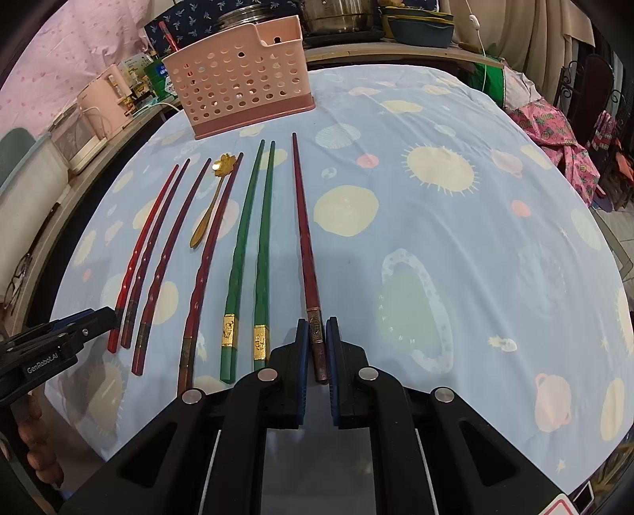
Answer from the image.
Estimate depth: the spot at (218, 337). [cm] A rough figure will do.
Approx. 13cm.

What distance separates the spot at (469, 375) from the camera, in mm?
Approx. 98mm.

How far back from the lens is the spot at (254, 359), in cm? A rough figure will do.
Approx. 12cm.

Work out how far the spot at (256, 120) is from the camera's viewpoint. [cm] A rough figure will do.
Approx. 28cm.

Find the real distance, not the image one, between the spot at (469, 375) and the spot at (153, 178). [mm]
Approx. 391mm.

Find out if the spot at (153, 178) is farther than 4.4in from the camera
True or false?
True.

